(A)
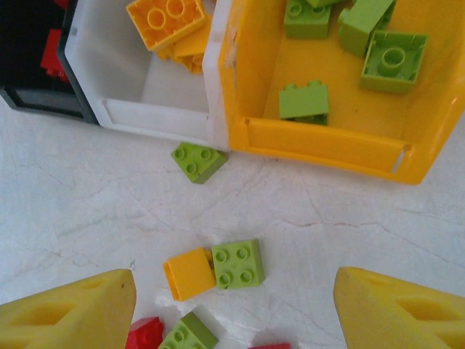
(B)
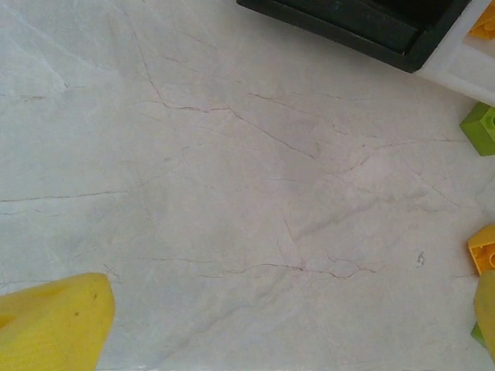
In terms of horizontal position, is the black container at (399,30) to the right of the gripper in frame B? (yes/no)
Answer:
yes
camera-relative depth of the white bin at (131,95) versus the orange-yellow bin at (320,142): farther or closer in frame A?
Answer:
farther
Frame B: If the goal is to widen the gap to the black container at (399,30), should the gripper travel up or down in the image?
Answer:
down
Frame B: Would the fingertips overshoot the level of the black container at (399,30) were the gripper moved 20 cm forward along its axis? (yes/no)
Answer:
yes
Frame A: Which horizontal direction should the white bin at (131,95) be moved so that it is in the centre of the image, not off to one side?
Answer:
right
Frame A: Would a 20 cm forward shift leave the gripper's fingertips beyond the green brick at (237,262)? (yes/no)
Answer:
yes
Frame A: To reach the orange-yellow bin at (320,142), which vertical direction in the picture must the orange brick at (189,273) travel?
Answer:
up
